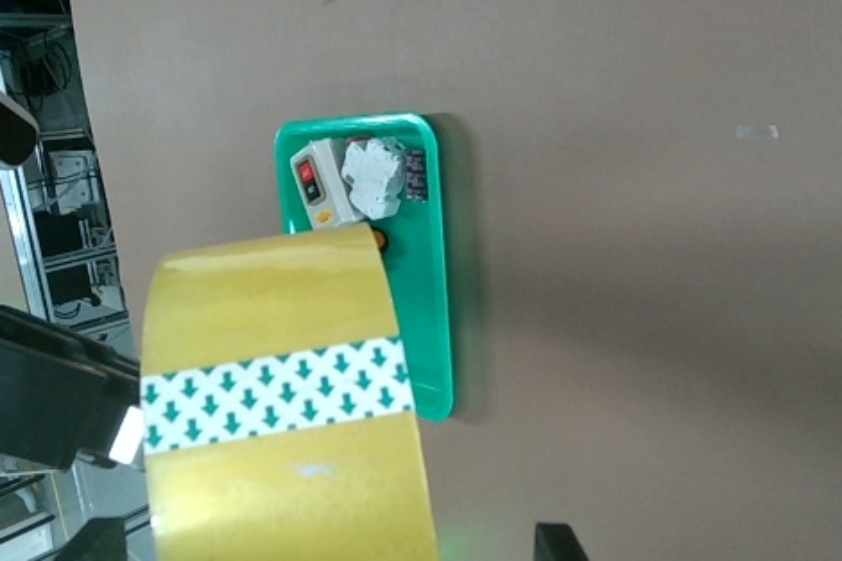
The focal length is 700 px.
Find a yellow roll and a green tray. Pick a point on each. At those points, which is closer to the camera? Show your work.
Yellow roll: pixel (292, 520), depth: about 13.4 cm
Green tray: pixel (416, 255), depth: about 75.3 cm
Comparison: 13.4 < 75.3
Closer to the camera: yellow roll
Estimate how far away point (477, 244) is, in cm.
70.5
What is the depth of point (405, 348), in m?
0.799
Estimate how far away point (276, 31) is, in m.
0.846
